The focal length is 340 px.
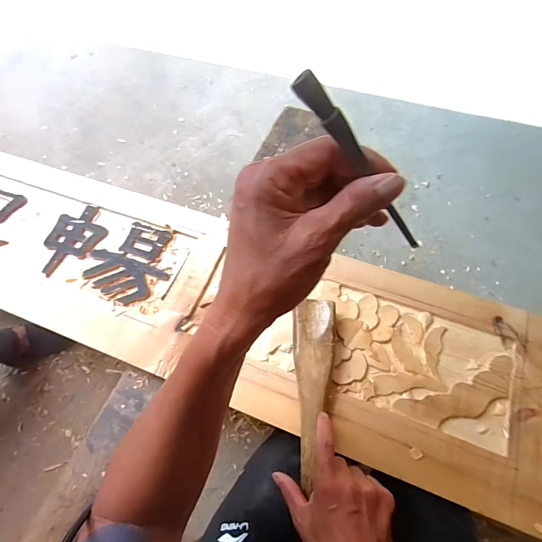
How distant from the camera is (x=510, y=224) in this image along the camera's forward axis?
125.0 cm

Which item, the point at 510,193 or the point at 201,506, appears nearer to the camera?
the point at 201,506

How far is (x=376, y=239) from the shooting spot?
4.123 ft

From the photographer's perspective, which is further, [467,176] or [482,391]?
[467,176]

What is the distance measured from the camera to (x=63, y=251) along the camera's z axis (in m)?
0.647

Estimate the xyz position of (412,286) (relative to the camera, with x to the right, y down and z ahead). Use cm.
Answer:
(23.1, 2.5, 56.1)

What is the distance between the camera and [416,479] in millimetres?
452

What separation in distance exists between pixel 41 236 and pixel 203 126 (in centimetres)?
111.6

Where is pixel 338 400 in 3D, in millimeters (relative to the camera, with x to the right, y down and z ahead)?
(98, 187, 496)

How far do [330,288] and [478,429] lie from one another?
0.287 meters

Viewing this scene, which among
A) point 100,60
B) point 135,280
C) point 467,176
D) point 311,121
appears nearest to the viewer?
point 135,280

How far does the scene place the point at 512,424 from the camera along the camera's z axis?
18.78 inches

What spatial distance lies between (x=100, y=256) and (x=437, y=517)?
662 mm

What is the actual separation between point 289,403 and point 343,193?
369 millimetres

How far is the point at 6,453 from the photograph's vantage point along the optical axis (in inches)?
41.40

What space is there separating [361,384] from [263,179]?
16.00 inches

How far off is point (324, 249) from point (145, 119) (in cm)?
173.8

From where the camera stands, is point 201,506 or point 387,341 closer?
point 387,341

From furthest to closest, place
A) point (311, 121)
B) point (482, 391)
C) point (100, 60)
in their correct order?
point (100, 60) > point (311, 121) > point (482, 391)

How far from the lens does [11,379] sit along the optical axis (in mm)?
1144

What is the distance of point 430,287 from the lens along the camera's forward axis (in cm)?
55.8

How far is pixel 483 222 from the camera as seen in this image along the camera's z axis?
1.334 m

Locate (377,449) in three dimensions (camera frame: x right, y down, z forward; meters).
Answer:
(0.145, 0.243, 0.468)
